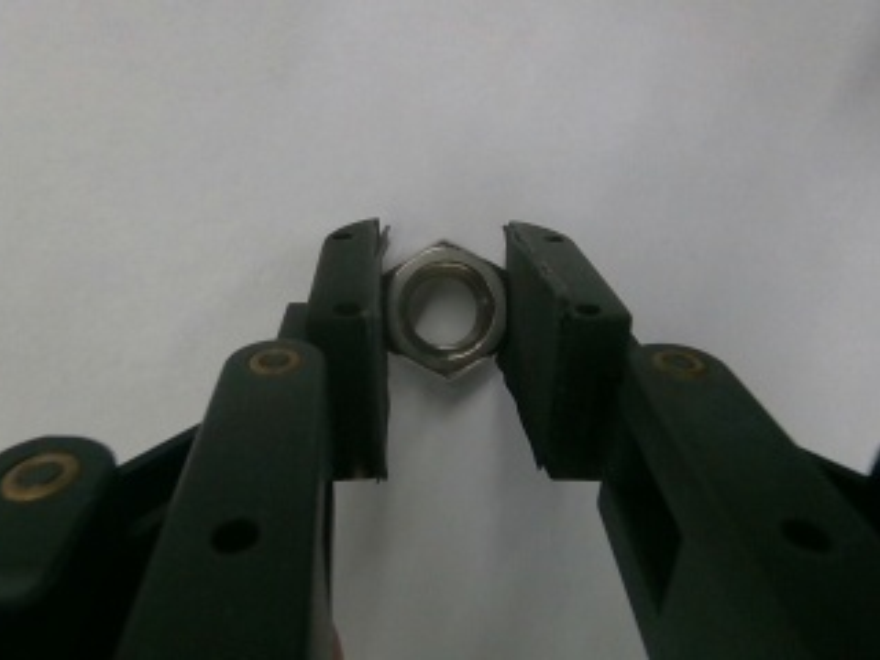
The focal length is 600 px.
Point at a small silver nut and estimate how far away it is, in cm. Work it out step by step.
Pixel: (444, 262)
Edge pixels: (388, 280), (501, 337)
Span in the image = √((501 - 388)² + (337 - 280)²) = 127 px
True span ≈ 2.0 cm
Depth = focal length × true span / span in the image = 600 × 2.0 / 127 = 9.4 cm
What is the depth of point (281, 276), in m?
0.11
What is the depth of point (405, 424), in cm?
11.2
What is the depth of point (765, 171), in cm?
11.4
